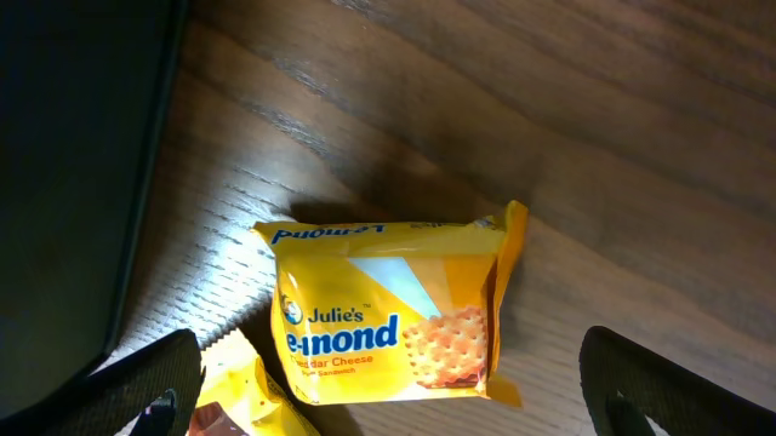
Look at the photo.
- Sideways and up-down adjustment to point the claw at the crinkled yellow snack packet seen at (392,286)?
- Right 0.1 inches, up 0.5 inches
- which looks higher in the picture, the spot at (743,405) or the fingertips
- The fingertips
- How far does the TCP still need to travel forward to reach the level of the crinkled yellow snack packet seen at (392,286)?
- Approximately 0.6 inches
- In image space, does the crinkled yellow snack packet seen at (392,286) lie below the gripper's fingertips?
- No
